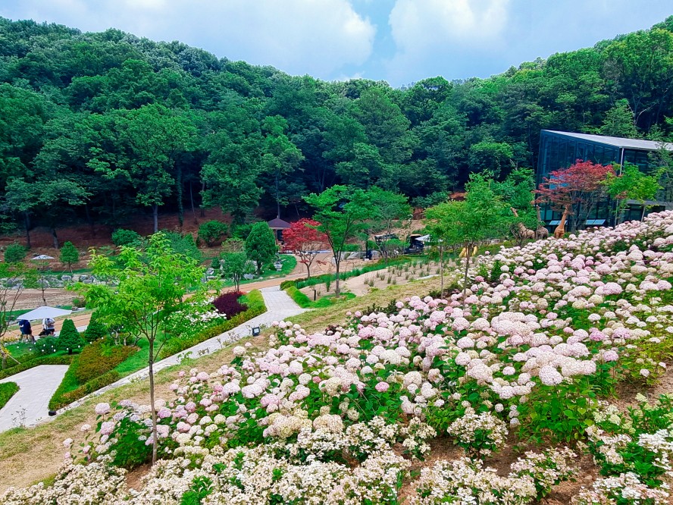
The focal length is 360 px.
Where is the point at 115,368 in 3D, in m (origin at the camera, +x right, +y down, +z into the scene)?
(-5.82, 3.07, 9.62)

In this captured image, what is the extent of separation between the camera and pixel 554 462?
2.70m

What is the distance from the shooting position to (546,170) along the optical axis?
24.5 meters

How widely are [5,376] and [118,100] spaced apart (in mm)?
35307

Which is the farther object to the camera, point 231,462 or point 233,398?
point 233,398

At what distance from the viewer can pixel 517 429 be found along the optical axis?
3668 millimetres

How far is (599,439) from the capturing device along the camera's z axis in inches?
111

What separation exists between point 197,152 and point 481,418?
39.7 m

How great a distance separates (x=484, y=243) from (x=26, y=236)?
3793cm

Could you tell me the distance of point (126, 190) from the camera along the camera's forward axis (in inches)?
1425

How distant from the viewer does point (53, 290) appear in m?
22.5

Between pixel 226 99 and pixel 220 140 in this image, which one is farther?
pixel 226 99

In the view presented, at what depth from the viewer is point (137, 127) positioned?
108ft

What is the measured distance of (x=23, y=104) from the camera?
34.3 meters

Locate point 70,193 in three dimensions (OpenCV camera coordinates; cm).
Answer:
(-2256, -499, 3102)

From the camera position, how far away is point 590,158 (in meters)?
20.4

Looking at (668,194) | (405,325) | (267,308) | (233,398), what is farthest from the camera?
(668,194)

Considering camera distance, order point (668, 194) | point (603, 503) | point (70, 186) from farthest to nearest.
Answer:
point (70, 186) > point (668, 194) > point (603, 503)

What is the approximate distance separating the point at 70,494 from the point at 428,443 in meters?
3.46

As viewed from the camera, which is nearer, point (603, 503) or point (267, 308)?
point (603, 503)

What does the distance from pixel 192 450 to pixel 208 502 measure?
1.07m

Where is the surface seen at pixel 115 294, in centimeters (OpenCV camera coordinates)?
(-248, 47, 410)

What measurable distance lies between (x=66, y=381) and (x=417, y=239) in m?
19.8
